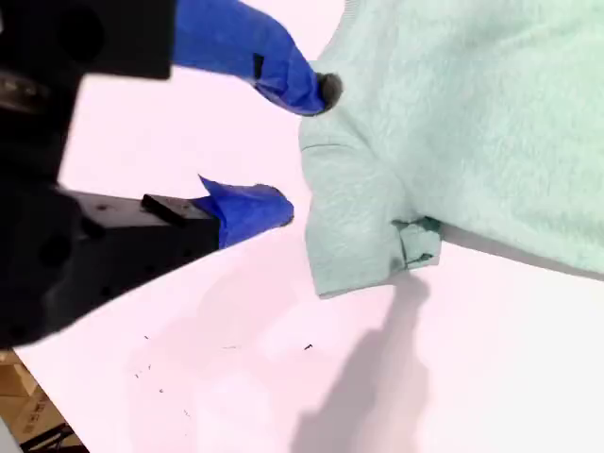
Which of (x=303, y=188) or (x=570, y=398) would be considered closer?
(x=570, y=398)

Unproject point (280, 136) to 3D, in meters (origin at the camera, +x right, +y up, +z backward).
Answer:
(-0.025, 0.054, -0.244)

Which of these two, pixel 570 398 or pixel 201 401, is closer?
pixel 570 398

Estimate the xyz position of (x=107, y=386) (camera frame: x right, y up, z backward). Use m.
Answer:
(-0.156, -0.133, -0.300)

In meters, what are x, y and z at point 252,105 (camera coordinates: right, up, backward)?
(-0.046, 0.081, -0.264)

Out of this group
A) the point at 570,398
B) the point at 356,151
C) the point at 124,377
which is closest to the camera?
the point at 570,398

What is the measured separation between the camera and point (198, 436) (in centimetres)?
23.4

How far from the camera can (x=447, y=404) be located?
0.516 feet

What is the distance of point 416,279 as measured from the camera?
175 millimetres

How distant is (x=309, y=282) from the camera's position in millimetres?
209

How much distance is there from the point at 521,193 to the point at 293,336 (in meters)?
0.130

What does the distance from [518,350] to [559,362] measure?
0.040 feet

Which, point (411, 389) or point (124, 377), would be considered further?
point (124, 377)

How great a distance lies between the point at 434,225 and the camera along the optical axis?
0.571ft

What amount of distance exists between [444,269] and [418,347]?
37 mm

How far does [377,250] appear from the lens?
0.605 ft

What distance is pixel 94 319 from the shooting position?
33.0cm

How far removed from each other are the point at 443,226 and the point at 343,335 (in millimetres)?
73

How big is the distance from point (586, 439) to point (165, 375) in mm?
229

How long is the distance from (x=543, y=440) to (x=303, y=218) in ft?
0.464

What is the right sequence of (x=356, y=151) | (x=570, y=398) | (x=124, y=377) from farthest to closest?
(x=124, y=377)
(x=356, y=151)
(x=570, y=398)

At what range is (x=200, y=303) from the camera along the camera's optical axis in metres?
0.257

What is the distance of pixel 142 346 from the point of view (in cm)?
28.5
